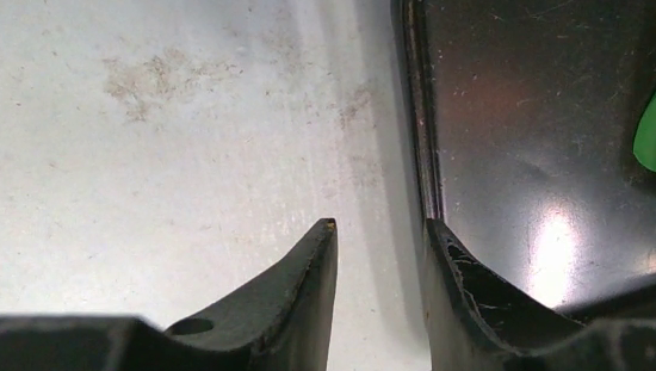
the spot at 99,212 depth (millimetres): 181
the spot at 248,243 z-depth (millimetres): 198
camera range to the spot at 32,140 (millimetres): 165
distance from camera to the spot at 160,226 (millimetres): 188
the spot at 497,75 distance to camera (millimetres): 178
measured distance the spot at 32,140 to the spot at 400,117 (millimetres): 116
